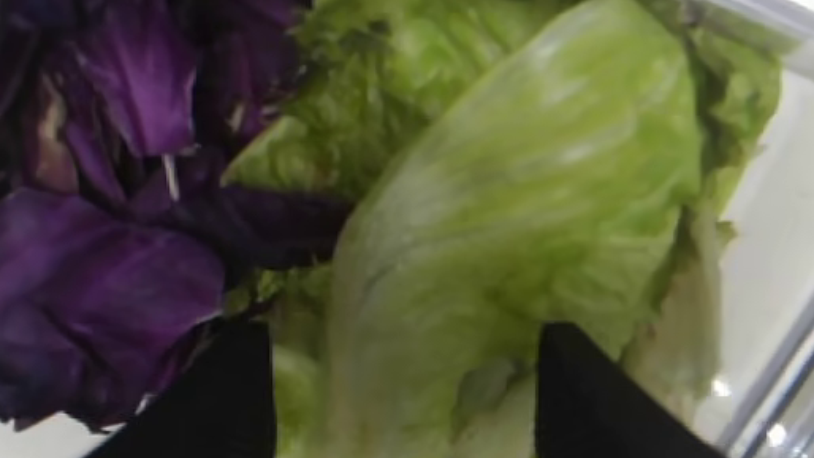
TCP correction for the light green lettuce at column 529, row 225: Right: 0.8 in and up: 0.9 in
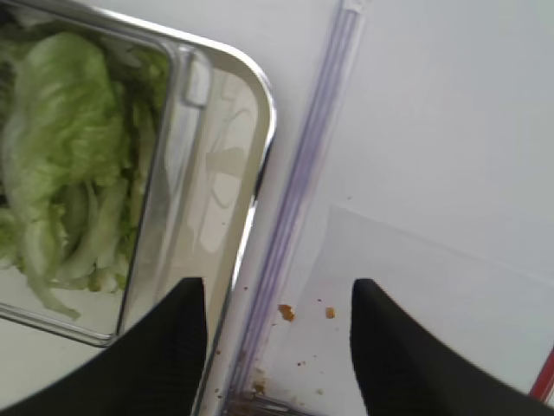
TCP correction for the lettuce at column 61, row 146: Left: 3.5 in and up: 1.1 in
